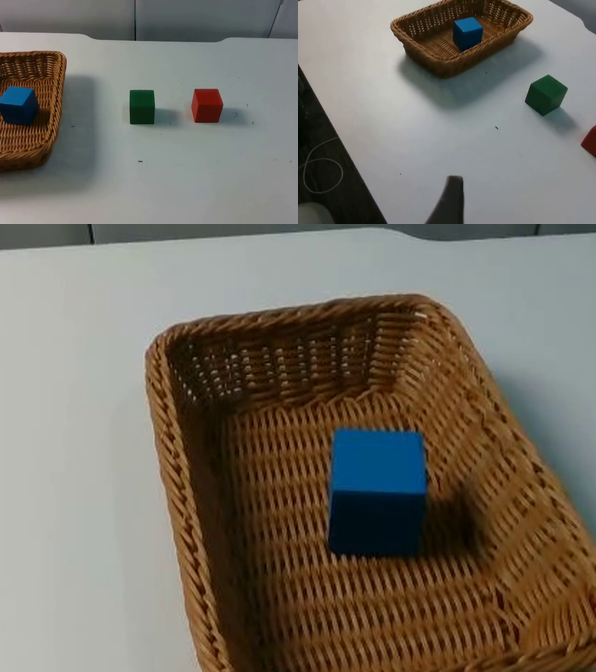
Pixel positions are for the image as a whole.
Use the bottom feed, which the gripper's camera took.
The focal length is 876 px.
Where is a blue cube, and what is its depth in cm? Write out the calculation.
Position in the image: (377, 493)
Edge pixels: (376, 556), (379, 430)
Apparent size = sqrt((379 - 376)^2 + (556 - 430)^2) = 126 px
Actual size ≈ 7.1 cm
Distance = focal length * actual size / apparent size = 876 * 7.1 / 126 = 49.4 cm
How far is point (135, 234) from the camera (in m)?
0.808
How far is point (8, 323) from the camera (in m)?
0.687
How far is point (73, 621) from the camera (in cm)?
49.7
